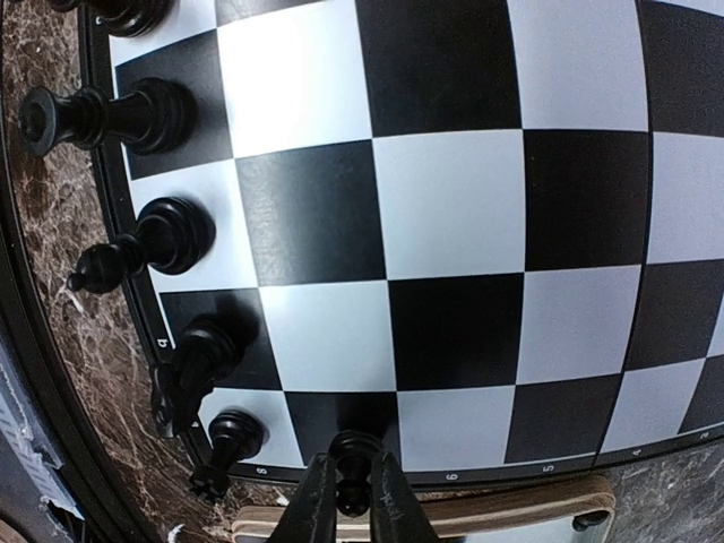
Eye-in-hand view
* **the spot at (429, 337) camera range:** 9 cm
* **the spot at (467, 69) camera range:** 7 cm
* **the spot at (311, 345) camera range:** 10 cm
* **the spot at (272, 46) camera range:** 7 cm
